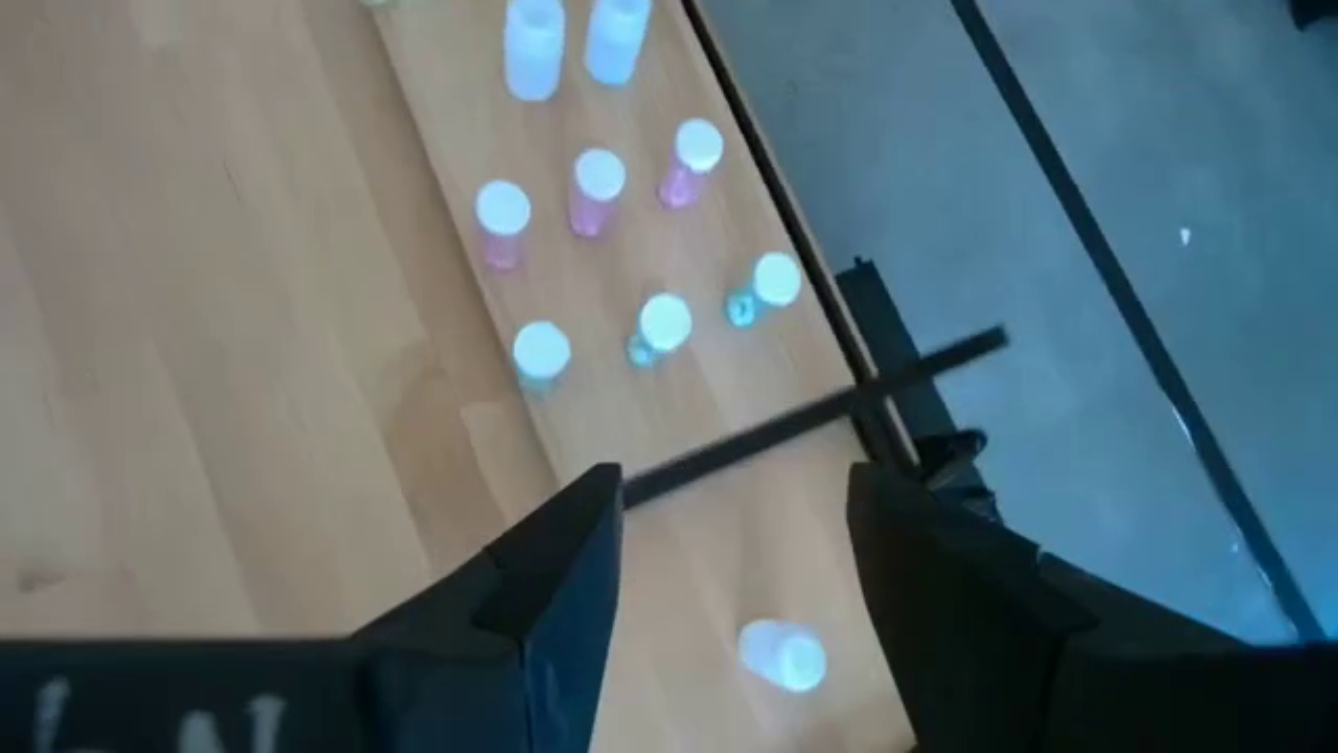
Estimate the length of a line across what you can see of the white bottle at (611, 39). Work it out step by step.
Actual size: about 3.1 cm
Edges: (589, 35), (640, 45)
Size in pixels = sqrt((640 - 589)^2 + (45 - 35)^2) = 52 px
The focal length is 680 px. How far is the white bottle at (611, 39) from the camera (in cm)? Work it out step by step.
Distance = focal length * actual size / size in pixels = 680 * 3.1 / 52 = 40.5 cm
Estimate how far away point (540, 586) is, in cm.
6.5
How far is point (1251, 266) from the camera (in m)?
1.74
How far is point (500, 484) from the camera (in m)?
0.42
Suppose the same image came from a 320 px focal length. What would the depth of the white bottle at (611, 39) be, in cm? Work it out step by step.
Distance = focal length * actual size / size in pixels = 320 * 3.1 / 52 = 19.1 cm
